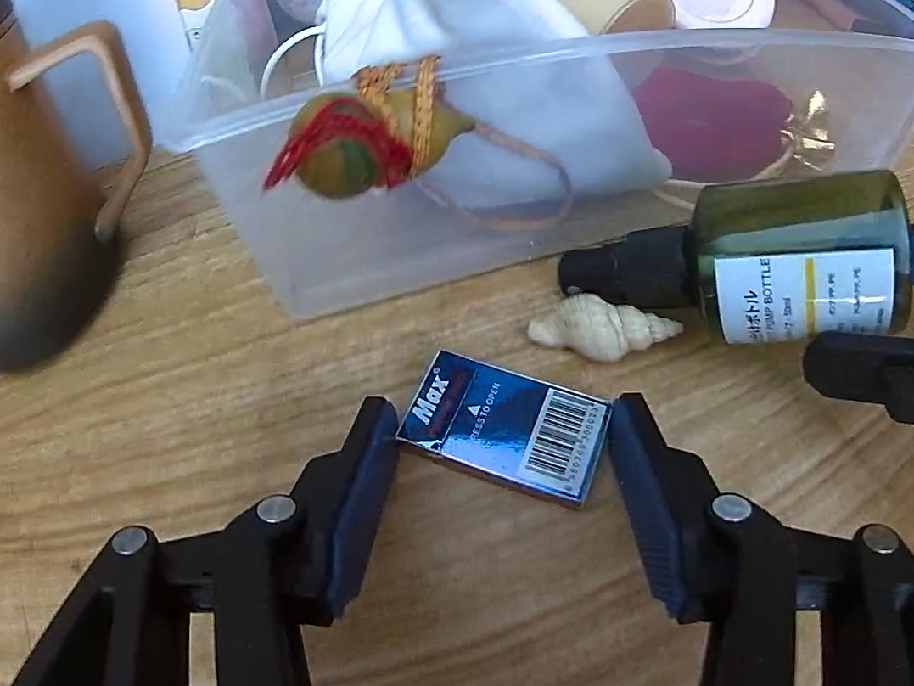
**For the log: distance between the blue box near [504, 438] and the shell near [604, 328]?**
4.0 cm

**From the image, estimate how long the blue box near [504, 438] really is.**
4.7 cm

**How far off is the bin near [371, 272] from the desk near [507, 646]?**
10.3 cm

